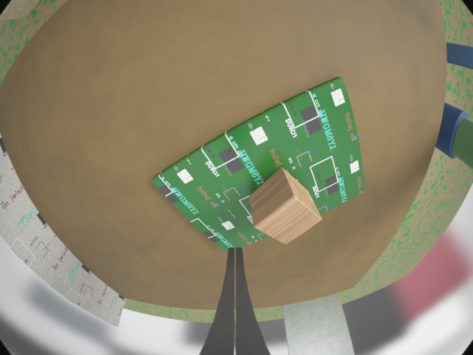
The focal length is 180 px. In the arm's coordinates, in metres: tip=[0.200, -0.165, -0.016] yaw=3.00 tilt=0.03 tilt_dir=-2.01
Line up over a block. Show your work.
Block: at (283, 208)
Spot straight below the gripper: (234, 183)
Offset right in the picture: about 0.036 m
Offset up in the picture: about 0.007 m (measured parallel to the ground, though from here the point appears below the landing spot)
Picture right, in the arm's axes = (cos(yaw), sin(yaw)) = (cos(3.00), sin(3.00)) = (-0.990, 0.141)
Picture up, in the arm's axes = (-sin(yaw), cos(yaw)) = (-0.141, -0.990)
Move = offset right * picture right + offset up * picture up = 0.036 * (-0.990, 0.141) + 0.007 * (-0.141, -0.990) = (-0.037, -0.002) m
Goal = tip + move = (0.200, -0.165) + (-0.037, -0.002) = (0.163, -0.167) m
Length of the move = sqrt((-0.037)^2 + (-0.002)^2) = 0.037 m
Lined up before the move (within 0.02 m)? 0.037 >= 0.02, so no
